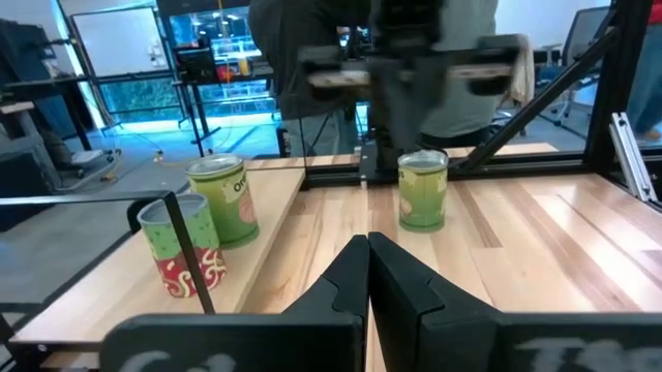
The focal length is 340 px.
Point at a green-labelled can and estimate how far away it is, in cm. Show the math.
Pixel: (424, 164)
Endpoints: (423, 151), (423, 231)
Apparent span = 231 - 151 = 80 px
True span ≈ 11.5 cm
Depth = focal length × true span / apparent span = 340 × 11.5 / 80 = 48.9 cm
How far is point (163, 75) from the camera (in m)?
3.664
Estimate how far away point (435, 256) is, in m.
0.424
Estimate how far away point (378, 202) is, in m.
0.576
